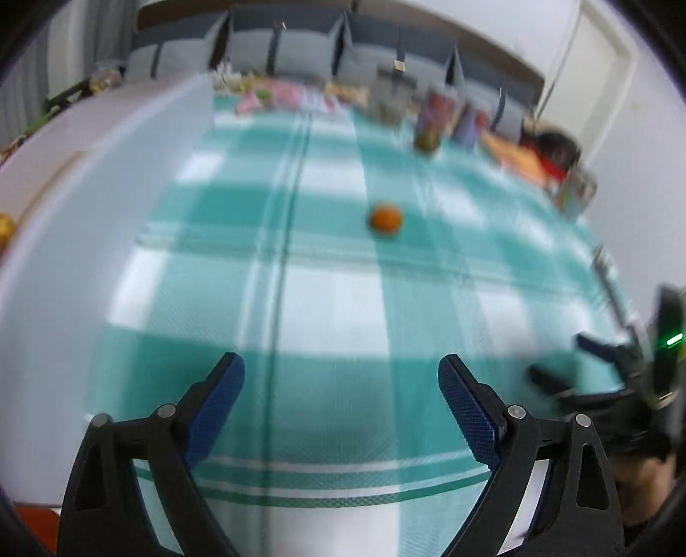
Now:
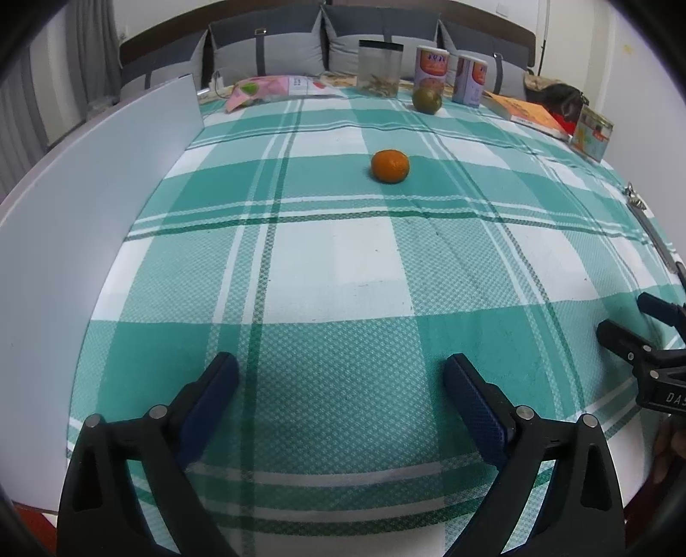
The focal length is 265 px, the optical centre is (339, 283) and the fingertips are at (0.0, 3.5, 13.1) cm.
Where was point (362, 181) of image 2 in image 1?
[360, 229]
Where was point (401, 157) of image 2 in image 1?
[395, 211]
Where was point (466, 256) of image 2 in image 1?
[434, 310]
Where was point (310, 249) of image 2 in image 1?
[314, 289]
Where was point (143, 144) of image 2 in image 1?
[159, 146]
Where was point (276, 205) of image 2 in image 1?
[286, 240]
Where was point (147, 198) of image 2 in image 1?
[159, 201]
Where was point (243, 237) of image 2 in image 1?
[258, 267]
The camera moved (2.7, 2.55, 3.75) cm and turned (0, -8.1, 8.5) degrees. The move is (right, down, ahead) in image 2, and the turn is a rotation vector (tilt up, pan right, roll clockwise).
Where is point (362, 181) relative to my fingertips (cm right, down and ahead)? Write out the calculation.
Same point in image 1: (360, 229)
Lens distortion: too large to triangulate
Depth by eye ≈ 20.1 cm
Right of the camera ≈ 1.8 cm
Down from the camera ≈ -8.2 cm
From the fingertips = (right, down, depth) - fingertips = (1.8, -8.2, 20.1) - (0.0, 3.5, 13.1) = (1.8, -11.7, 7.0) cm
Between the fingers? no
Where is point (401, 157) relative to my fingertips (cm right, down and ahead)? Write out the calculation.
Same point in image 1: (395, 211)
Lens distortion: too large to triangulate
Depth by eye ≈ 19.0 cm
Right of the camera ≈ 4.9 cm
Down from the camera ≈ -10.1 cm
From the fingertips = (right, down, depth) - fingertips = (4.9, -10.1, 19.0) - (0.0, 3.5, 13.1) = (4.9, -13.6, 5.9) cm
Between the fingers? no
